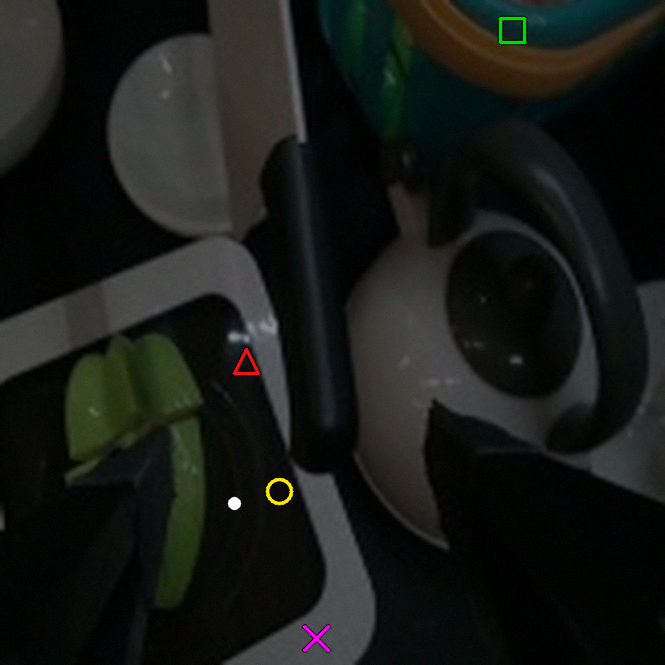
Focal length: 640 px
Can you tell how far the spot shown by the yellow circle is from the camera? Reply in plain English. About 0.296 meters from the camera.
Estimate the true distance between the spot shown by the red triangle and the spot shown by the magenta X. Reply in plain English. The distance is about 0.104 meters.
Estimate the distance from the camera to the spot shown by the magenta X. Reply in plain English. 0.274 meters or so.
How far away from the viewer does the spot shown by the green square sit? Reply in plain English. Roughly 0.280 meters.
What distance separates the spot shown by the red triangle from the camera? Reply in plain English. The depth is 0.316 meters.
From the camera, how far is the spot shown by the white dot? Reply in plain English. Approximately 0.290 meters.
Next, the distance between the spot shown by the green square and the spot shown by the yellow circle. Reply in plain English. About 0.180 meters, straight-line.
